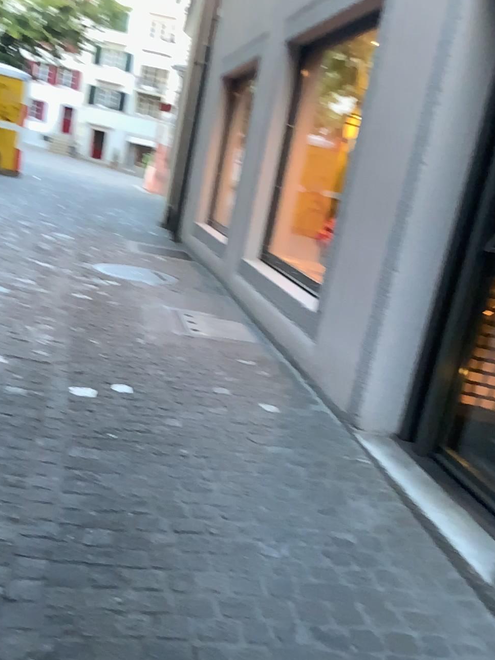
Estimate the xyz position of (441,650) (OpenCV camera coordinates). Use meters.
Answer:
(0.51, 0.84, 2.09)

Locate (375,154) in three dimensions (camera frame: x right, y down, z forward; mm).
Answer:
(650, -880, 4167)

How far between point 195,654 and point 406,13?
3244 millimetres

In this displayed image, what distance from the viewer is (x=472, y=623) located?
7.40 feet

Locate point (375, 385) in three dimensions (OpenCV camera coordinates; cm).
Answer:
(58, 25, 364)

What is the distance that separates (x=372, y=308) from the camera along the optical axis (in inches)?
148

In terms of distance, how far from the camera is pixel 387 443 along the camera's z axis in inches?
141

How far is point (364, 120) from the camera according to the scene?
14.9 feet

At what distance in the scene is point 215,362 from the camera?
467 centimetres

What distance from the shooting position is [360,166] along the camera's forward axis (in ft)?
14.6

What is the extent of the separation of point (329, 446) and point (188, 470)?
2.57 ft

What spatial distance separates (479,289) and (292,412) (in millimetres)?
1108

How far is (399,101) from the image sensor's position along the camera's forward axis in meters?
3.90

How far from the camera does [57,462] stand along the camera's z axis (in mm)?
2873

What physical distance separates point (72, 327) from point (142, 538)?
8.73 feet

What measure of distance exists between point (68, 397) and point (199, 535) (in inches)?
52.3

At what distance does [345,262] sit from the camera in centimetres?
434
